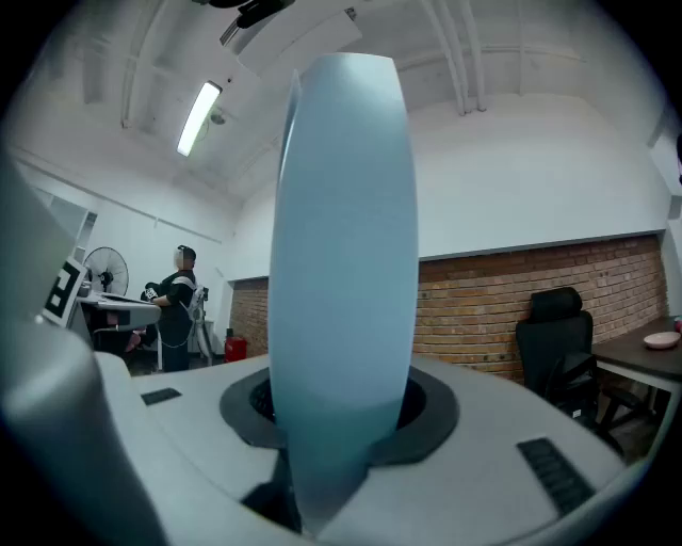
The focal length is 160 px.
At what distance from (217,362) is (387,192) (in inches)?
127.97

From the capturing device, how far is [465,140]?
0.889 m

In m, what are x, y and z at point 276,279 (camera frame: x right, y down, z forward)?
(-0.023, 0.003, 0.055)

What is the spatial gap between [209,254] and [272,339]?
3.359m

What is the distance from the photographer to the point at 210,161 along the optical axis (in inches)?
73.63

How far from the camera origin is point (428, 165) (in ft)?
3.371

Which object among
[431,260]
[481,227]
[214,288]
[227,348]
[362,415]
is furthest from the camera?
[214,288]

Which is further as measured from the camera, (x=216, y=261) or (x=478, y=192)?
(x=216, y=261)

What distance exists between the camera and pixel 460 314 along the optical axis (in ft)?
2.848

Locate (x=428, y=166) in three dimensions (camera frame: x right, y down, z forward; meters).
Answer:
(0.660, -0.797, 1.028)

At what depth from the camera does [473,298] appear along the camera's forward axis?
0.846m

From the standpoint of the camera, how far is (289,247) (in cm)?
5.5

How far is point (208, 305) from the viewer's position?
7.450ft

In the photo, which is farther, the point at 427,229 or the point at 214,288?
the point at 214,288

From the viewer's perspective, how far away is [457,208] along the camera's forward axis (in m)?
0.870

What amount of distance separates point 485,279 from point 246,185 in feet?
11.699

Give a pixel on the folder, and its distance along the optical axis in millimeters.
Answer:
(343, 268), 56 millimeters

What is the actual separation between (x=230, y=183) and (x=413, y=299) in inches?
141.37
